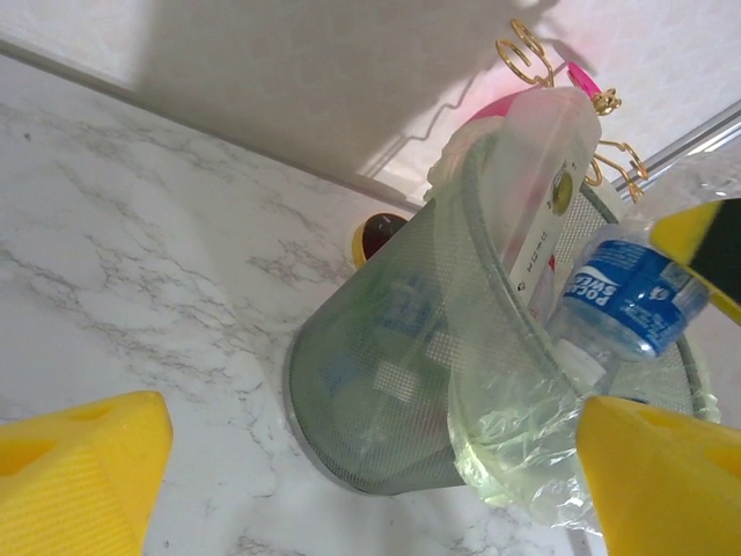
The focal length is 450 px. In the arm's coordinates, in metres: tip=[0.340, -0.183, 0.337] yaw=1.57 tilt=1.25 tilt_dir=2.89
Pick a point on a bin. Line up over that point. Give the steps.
Bin: at (382, 381)
Going straight down, the gripper lands at: (84, 548)
Gap right in the picture ≈ 0.138 m
Gap up in the picture ≈ 0.108 m
Picture right, in the arm's axes = (cos(yaw), sin(yaw)) = (cos(1.57), sin(1.57)) = (0.001, 1.000)
Picture up, in the arm's axes = (-sin(yaw), cos(yaw)) = (-1.000, 0.001)
Move = gap right * picture right + gap up * picture up = 0.138 * (0.001, 1.000) + 0.108 * (-1.000, 0.001) = (-0.108, 0.138) m
Goal = tip + move = (0.340, -0.183) + (-0.108, 0.138) = (0.232, -0.045) m
Length of the move = sqrt((-0.108)^2 + 0.138^2) = 0.175 m
Lined up already (within 0.02 m)? 0.175 >= 0.02, so no
